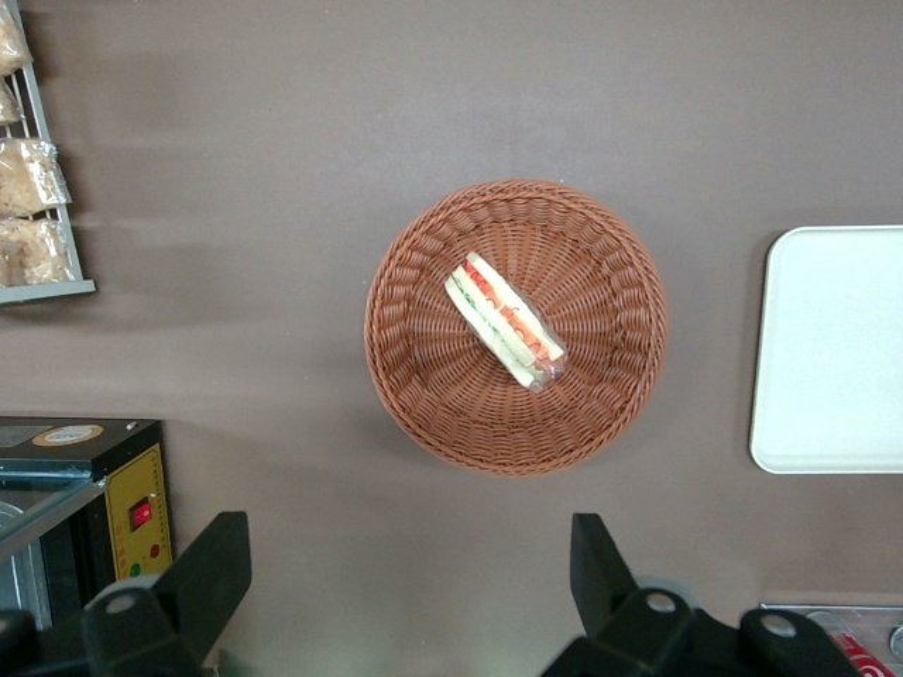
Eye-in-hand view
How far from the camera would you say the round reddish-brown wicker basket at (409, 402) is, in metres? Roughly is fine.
about 0.56 metres
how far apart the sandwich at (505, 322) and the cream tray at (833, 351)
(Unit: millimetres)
about 368 millimetres
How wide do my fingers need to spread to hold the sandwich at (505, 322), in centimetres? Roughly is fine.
about 5 centimetres
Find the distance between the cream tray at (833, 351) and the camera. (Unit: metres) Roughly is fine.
about 0.57 metres
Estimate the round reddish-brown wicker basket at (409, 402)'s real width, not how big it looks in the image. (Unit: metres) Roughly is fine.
about 0.29 metres
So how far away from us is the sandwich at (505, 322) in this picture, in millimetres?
about 481 millimetres
